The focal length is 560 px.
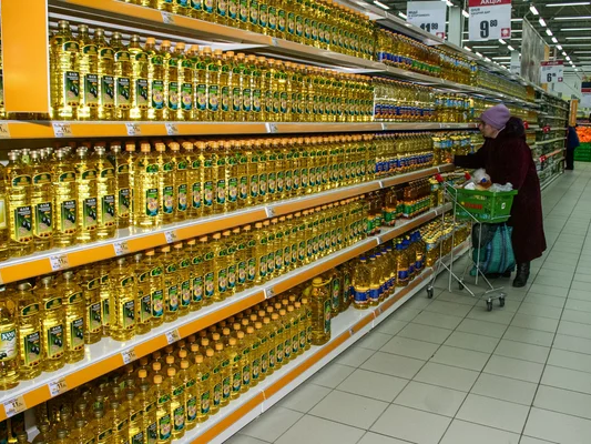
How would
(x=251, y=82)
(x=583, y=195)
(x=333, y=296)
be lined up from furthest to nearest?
(x=583, y=195), (x=333, y=296), (x=251, y=82)

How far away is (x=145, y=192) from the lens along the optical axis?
2.62 metres

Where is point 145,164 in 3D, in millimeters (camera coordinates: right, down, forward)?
(-701, -267, 2612)

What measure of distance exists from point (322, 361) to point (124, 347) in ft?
6.23

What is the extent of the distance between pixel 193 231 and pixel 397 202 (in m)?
3.45

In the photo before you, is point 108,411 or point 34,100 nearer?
point 34,100

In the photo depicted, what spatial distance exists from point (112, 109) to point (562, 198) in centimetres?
1347

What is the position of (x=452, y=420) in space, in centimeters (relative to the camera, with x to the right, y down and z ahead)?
(95, 120, 343)

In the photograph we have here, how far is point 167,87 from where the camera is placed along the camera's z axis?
2.66 metres

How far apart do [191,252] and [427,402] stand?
1.86 meters

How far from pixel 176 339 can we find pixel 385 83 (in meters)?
3.50

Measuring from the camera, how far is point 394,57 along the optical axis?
5.21 metres

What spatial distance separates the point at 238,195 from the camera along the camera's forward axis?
3.23m

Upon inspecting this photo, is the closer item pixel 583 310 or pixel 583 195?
pixel 583 310

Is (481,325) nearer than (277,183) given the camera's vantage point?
No

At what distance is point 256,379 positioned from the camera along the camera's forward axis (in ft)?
11.1

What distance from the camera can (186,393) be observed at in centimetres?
279

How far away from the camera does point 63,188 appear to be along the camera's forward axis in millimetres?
2198

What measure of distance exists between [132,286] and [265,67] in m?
1.62

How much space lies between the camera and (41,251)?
83.4 inches

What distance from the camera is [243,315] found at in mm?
3419

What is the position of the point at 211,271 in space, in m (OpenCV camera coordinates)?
(-0.45, 0.27, 3.01)

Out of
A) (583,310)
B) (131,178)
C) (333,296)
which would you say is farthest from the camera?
(583,310)
